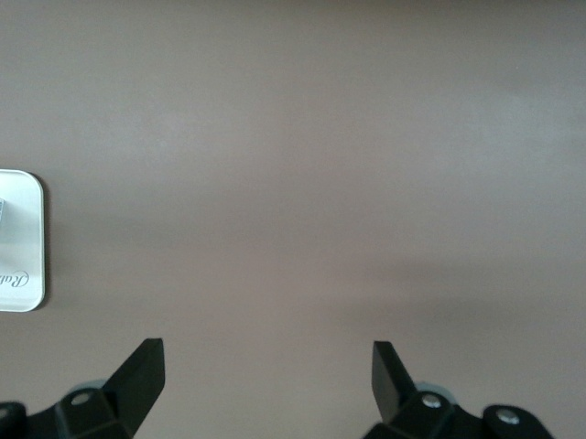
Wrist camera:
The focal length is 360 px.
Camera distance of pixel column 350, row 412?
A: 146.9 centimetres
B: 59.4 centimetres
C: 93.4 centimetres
B
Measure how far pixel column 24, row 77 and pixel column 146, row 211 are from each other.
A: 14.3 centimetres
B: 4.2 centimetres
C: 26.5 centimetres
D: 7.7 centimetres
C
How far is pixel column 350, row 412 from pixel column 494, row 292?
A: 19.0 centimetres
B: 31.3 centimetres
B
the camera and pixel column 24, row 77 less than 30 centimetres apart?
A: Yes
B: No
B
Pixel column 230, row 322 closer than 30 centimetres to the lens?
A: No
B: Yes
A
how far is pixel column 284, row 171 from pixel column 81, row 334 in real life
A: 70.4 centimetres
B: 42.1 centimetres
B
